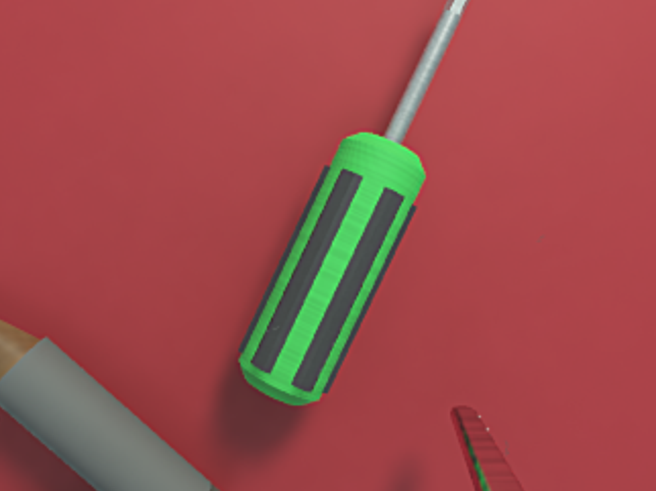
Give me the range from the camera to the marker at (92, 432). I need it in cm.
13.7 centimetres
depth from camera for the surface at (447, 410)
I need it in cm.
16.7 centimetres
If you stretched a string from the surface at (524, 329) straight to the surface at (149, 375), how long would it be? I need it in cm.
9.6 centimetres
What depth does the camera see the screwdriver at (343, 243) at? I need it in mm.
139 millimetres
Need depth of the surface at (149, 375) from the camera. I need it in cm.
15.6 centimetres
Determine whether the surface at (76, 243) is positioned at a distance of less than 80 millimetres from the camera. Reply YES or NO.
NO
